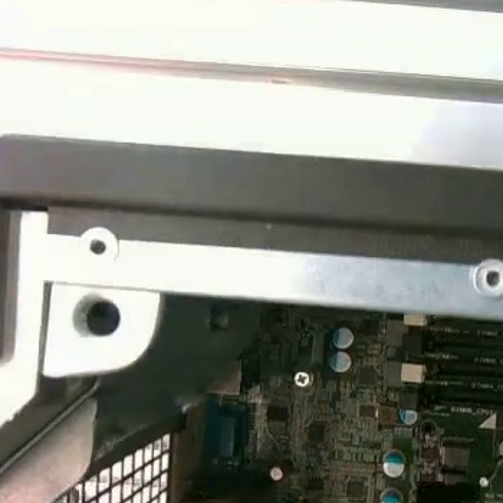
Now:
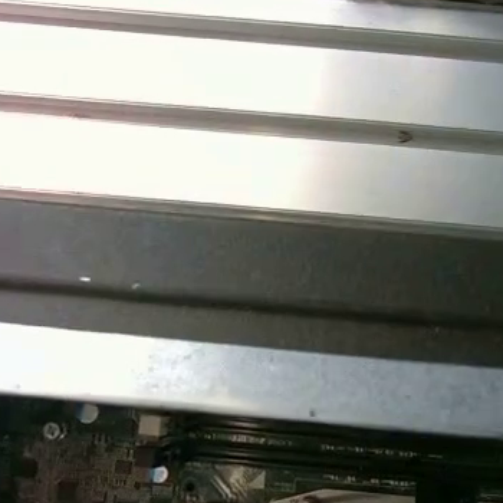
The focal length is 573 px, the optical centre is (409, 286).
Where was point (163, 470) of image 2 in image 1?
[412, 412]
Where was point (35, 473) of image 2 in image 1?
[286, 417]
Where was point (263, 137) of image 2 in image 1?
[463, 102]
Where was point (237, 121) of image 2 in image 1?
[437, 86]
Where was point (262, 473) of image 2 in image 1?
[493, 414]
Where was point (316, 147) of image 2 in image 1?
out of view
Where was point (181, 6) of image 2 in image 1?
out of view
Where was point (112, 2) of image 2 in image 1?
out of view
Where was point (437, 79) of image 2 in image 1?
out of view
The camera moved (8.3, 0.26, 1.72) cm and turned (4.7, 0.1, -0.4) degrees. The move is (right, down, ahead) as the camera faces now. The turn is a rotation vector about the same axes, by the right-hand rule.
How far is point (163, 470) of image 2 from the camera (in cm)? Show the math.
In image 1: (412, 412)
Lens distortion: small
With the camera's turn undone = (412, 412) rotated by (-4.7, -0.1, 0.4) degrees = (410, 462)
Shift in x = 410 − 163 = 247 px
Pixels from centre = 410 − 409 = 1 px
Depth = (focal length × move right − pixels from centre × move ahead) ÷ shift = (573 × 8.3 − 1 × 1.72) ÷ 247 = (4755.9 − 1.72) ÷ 247 = 4754.18 ÷ 247 = 19.2 cm
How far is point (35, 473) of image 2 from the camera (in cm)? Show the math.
In image 1: (286, 417)
Lens distortion: too large to triangulate
Estimated depth ≈ 19.6 cm
